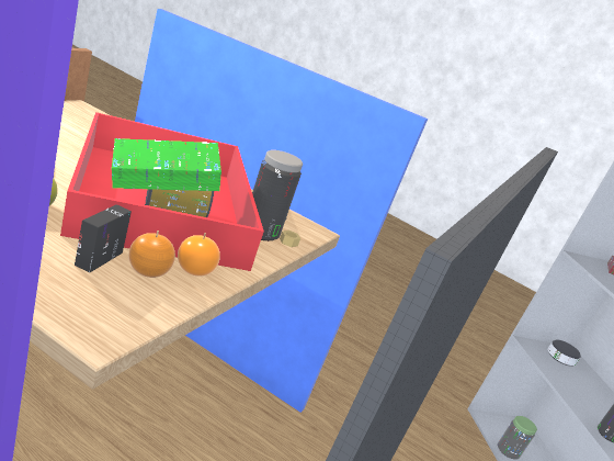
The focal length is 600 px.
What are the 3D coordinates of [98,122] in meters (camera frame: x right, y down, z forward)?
(-0.424, -0.220, 1.192)

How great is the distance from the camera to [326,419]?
168.1 cm

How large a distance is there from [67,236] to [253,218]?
296 millimetres

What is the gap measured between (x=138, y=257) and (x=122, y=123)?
48.5cm

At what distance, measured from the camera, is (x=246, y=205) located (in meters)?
1.063

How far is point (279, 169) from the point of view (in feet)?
3.372

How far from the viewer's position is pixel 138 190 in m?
1.096

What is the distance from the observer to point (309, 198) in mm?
1510

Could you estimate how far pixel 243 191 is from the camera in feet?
3.622

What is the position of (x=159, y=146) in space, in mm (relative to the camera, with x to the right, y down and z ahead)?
(-249, -142, 997)

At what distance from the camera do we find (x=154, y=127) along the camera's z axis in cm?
122.1

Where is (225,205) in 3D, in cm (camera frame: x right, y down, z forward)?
(-16.1, -4.9, 116.3)

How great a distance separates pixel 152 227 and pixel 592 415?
1.273 meters

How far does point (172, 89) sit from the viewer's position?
1.627 metres

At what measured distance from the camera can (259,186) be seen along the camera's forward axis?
105.0cm
